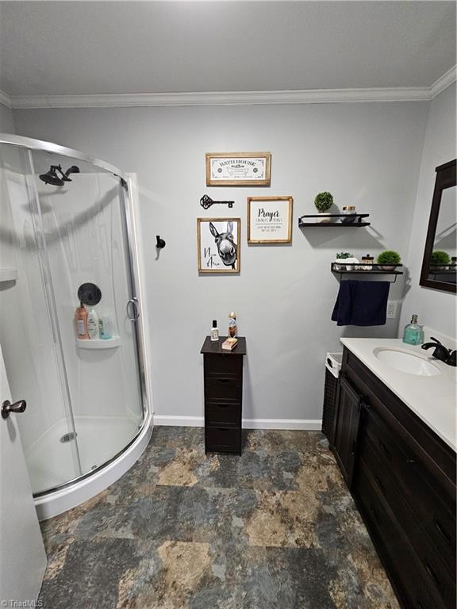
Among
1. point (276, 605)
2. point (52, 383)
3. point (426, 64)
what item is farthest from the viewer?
point (52, 383)

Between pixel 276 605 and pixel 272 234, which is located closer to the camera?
pixel 276 605

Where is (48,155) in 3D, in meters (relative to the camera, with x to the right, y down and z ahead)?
(-1.04, -0.86, 1.41)

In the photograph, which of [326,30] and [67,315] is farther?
[67,315]

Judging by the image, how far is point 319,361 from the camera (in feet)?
6.56

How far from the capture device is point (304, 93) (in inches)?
63.2

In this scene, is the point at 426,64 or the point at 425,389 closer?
the point at 425,389

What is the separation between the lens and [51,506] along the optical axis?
143 cm

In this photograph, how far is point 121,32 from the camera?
3.85ft

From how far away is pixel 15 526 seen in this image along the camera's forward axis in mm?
969

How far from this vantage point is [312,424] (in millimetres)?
2105

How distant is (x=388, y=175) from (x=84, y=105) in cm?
217

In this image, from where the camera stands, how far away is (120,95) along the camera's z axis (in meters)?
1.65

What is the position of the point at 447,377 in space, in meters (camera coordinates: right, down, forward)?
(1.08, 0.36, 1.20)

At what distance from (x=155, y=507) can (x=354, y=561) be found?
1.11 metres

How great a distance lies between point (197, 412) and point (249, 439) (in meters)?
0.50

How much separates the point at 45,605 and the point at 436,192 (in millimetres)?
2983

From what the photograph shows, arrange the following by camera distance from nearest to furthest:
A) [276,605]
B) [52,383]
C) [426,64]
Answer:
[276,605] → [426,64] → [52,383]

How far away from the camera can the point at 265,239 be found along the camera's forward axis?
1809mm

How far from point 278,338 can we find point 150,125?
183cm

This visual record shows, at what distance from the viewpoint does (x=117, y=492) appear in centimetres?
157

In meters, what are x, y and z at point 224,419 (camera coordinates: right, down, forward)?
(-0.03, 0.86, 1.81)

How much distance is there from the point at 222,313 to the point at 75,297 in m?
1.12
